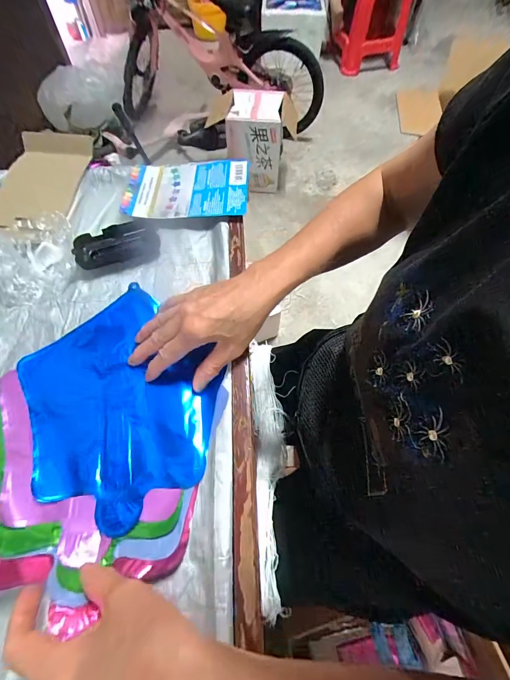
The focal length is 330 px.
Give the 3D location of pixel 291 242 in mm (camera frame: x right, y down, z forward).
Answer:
(41, -112, 375)

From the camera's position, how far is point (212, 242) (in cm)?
45.9

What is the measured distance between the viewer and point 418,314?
0.24m

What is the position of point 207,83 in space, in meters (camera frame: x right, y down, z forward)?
(-0.239, -1.281, 1.634)

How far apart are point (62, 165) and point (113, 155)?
3.812ft

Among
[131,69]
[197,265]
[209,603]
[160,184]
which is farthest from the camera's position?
[131,69]

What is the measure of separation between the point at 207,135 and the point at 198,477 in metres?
1.65

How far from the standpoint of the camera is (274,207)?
1.50m

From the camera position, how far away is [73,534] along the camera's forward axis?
0.30 metres

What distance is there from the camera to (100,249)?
445 millimetres

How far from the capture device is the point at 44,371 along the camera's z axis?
1.226 ft

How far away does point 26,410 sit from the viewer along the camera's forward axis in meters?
0.35

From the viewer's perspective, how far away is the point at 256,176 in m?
1.47

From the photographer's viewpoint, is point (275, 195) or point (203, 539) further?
point (275, 195)

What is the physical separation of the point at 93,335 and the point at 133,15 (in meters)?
1.60

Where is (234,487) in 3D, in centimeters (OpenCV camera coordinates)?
(-2.0, 13.9, 30.8)

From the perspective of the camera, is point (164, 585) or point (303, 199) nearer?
point (164, 585)

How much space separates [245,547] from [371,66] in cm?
277.4

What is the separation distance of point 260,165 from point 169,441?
1.39m

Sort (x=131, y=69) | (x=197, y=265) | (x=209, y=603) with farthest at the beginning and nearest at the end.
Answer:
(x=131, y=69) > (x=197, y=265) > (x=209, y=603)

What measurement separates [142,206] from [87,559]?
1.412 ft

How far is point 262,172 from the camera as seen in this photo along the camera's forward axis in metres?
1.47
